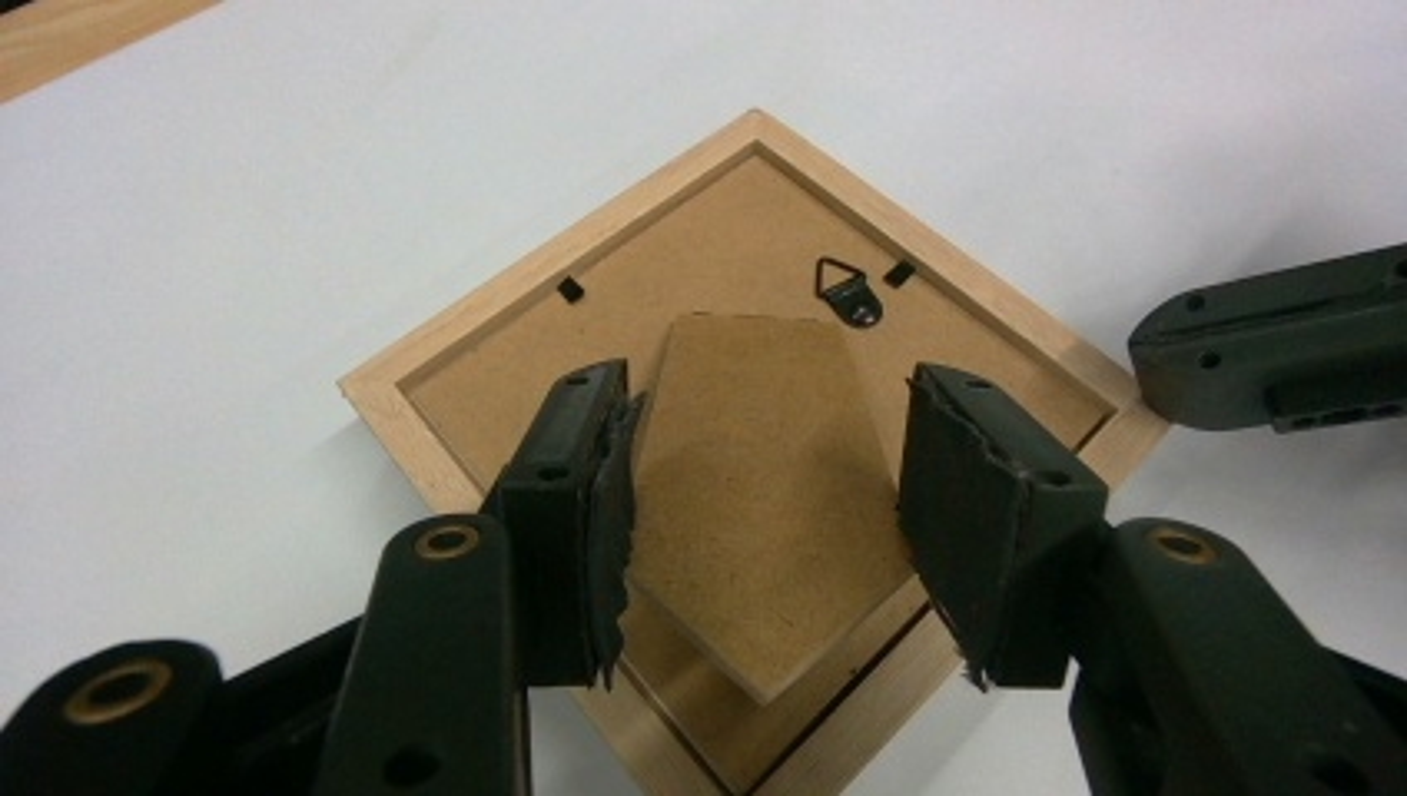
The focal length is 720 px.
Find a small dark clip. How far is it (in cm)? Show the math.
Position in the image: (851, 300)
Edge pixels: (818, 264), (877, 317)
Apparent span = √((877 - 818)² + (317 - 264)²) = 79 px
Actual span ≈ 1.8 cm
Depth = focal length × actual span / apparent span = 720 × 1.8 / 79 = 16.4 cm
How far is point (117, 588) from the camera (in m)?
0.160
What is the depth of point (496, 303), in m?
0.156
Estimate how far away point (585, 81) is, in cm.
23.7
